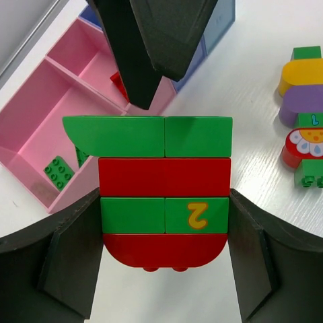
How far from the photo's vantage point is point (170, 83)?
36.0 centimetres

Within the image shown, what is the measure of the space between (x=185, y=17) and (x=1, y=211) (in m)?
0.434

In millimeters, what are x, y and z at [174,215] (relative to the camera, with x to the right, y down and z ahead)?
(7, 27, 129)

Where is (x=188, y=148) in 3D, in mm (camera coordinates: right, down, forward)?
(13, -6, 123)

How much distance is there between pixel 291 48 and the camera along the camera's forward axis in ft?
1.171

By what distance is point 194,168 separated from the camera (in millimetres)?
125

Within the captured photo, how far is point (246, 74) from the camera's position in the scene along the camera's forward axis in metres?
0.365

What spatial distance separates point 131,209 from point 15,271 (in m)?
0.068

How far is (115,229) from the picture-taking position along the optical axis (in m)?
0.132

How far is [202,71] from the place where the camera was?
15.21 inches

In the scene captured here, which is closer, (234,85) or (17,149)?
(234,85)

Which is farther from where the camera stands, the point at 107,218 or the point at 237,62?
the point at 237,62

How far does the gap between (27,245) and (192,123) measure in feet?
0.264

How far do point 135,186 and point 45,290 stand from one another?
0.060 meters

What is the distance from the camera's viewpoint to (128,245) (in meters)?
0.134

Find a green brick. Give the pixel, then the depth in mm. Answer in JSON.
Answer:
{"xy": [196, 215], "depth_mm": 129}

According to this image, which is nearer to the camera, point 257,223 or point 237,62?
point 257,223

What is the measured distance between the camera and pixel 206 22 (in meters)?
0.092
